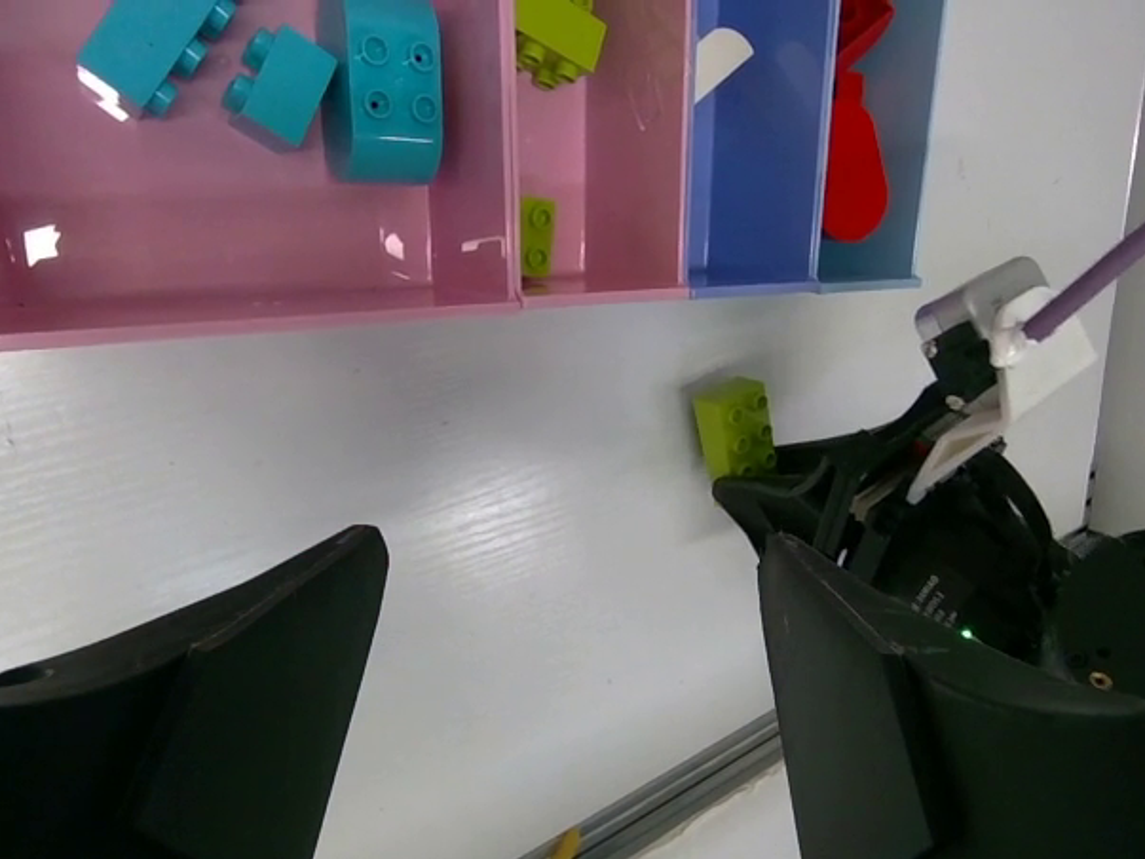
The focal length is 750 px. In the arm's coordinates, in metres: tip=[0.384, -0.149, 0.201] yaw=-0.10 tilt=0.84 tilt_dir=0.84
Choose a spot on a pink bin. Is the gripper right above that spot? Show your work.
Pink bin: at (139, 229)
Where the gripper would land: (325, 412)
Gap right in the picture ≈ -0.058 m
Gap up in the picture ≈ 0.069 m
Picture right, in the arm's axes = (cos(yaw), sin(yaw)) = (cos(-0.10), sin(-0.10)) = (0.995, -0.100)
Picture up, in the arm's axes = (-sin(yaw), cos(yaw)) = (0.100, 0.995)
Move = gap right × picture right + gap up × picture up = -0.058 × (0.995, -0.100) + 0.069 × (0.100, 0.995) = (-0.051, 0.074) m
Goal = tip + move = (0.384, -0.149) + (-0.051, 0.074) = (0.333, -0.075) m
Distance to move = √((-0.051)² + 0.074²) = 0.090 m
Lined up (within 0.02 m)? 0.090 ≥ 0.02, so no
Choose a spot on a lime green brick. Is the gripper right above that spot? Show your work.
Lime green brick: at (733, 409)
Where the gripper would land: (325, 412)
Gap right in the picture ≈ 0.184 m
Gap up in the picture ≈ -0.009 m
Picture right, in the arm's axes = (cos(yaw), sin(yaw)) = (cos(-0.10), sin(-0.10)) = (0.995, -0.100)
Picture up, in the arm's axes = (-sin(yaw), cos(yaw)) = (0.100, 0.995)
Move = gap right × picture right + gap up × picture up = 0.184 × (0.995, -0.100) + (-0.009) × (0.100, 0.995) = (0.182, -0.027) m
Goal = tip + move = (0.384, -0.149) + (0.182, -0.027) = (0.566, -0.176) m
Distance to move = √(0.182² + (-0.027)²) = 0.184 m
Lined up (within 0.02 m)? 0.184 ≥ 0.02, so no
